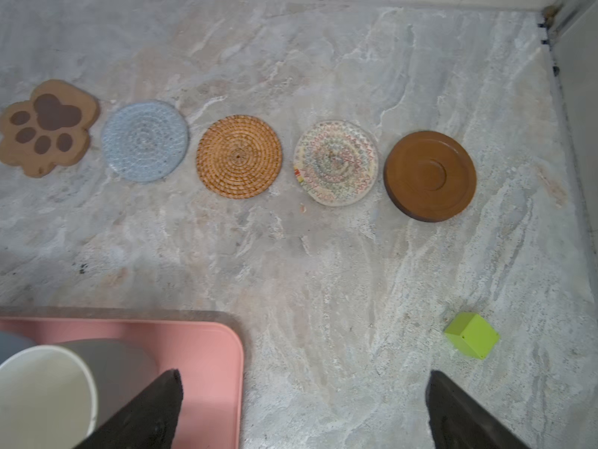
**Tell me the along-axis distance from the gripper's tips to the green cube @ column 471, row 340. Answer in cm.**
Approximately 11.9 cm.

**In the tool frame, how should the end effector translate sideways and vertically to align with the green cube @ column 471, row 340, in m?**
Right 0.169 m, down 0.107 m.

